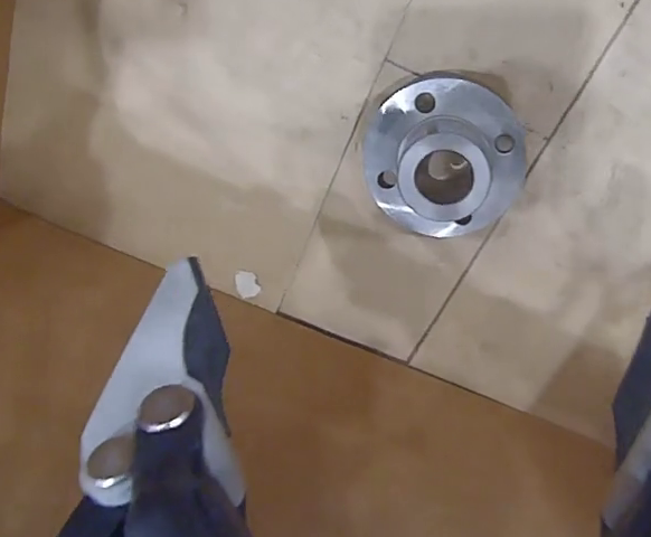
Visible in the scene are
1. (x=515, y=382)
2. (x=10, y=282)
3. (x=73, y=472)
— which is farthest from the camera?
(x=515, y=382)

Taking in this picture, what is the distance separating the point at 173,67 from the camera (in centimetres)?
18.6

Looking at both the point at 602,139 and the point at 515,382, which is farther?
the point at 515,382

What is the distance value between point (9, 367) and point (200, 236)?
0.242 ft

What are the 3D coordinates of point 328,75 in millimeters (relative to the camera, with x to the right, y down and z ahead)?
(-1, -62, 177)

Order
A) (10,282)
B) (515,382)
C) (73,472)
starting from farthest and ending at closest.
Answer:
(515,382)
(10,282)
(73,472)

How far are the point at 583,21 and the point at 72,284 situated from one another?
0.19m

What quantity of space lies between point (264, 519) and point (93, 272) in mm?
110

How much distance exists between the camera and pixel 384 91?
17.5cm

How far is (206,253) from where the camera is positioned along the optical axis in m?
0.22

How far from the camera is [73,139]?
0.678 feet

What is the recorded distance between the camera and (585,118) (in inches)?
6.44

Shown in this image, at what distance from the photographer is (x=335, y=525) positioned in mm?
162

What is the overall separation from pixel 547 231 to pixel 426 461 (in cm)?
9.4

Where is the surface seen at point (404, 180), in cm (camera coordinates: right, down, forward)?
(2.3, -2.7, 16.8)

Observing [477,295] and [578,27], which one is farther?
[477,295]

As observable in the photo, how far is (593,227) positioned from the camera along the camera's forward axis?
18.1 cm

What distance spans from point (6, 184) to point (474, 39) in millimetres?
177

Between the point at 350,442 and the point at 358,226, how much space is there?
0.250 ft

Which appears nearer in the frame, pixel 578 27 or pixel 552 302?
pixel 578 27

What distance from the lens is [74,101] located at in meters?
0.20

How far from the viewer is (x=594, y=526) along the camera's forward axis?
193 millimetres

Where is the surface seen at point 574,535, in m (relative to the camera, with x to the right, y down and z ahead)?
(0.089, 0.100, 0.186)
